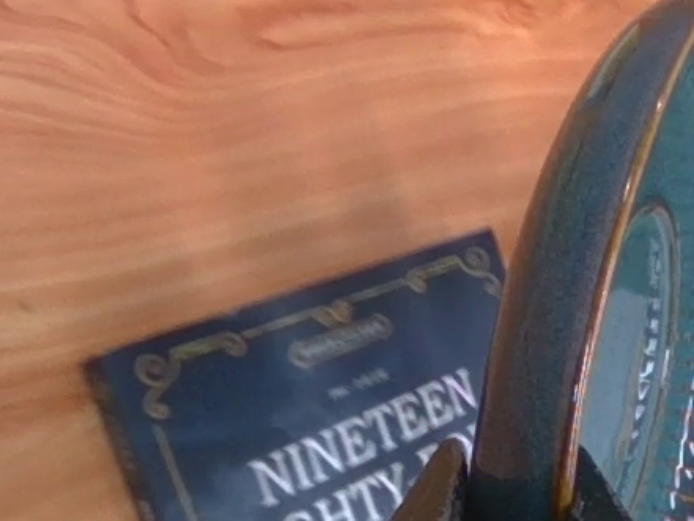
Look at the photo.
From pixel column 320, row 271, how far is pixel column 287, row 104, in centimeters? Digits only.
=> 5.8
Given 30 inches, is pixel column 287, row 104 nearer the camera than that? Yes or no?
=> Yes
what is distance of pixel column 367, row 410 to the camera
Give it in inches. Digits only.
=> 12.8
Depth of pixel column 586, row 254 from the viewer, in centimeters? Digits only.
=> 11.3
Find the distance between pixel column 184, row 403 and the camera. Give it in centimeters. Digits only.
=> 29.3
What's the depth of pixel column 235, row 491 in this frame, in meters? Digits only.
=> 0.294
